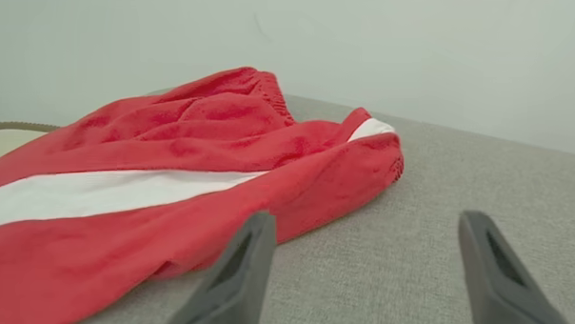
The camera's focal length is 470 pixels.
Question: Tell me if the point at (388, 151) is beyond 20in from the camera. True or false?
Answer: False

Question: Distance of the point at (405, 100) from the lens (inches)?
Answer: 23.2in

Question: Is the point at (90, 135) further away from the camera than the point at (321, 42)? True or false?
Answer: False

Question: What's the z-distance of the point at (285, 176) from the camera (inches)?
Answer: 9.4in

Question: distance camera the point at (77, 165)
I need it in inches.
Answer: 11.1in

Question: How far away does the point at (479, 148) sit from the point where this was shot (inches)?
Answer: 14.6in

